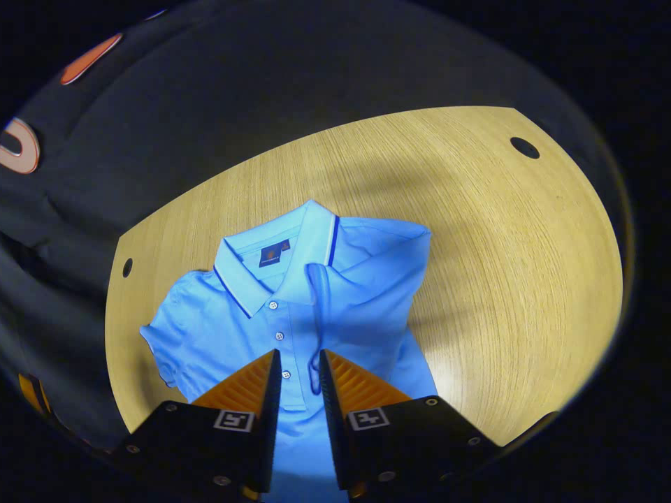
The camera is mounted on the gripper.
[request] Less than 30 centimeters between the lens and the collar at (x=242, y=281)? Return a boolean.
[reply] true
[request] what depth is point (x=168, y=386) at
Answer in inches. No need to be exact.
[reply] about 8 inches
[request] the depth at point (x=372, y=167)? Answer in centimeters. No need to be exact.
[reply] about 27 centimeters
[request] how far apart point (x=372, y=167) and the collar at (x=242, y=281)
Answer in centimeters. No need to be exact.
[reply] about 23 centimeters
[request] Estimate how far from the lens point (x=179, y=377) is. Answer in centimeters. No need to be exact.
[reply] about 20 centimeters
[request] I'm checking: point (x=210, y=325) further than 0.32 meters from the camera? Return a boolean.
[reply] false
